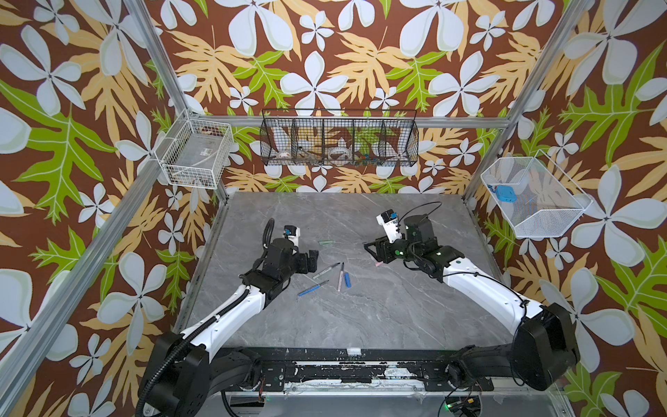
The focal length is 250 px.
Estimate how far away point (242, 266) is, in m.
1.00
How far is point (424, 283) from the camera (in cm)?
95.3
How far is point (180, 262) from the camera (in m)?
0.92
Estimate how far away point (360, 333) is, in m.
0.84
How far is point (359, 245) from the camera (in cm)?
106.0
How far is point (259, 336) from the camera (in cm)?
83.4
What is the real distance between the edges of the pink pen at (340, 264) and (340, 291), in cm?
10.3
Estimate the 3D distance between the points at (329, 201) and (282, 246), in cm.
62.7
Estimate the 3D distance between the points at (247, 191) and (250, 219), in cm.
17.8
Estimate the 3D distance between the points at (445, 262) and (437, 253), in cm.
3.5
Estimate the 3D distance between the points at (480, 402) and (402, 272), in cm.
43.7
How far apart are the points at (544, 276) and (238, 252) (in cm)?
108.1
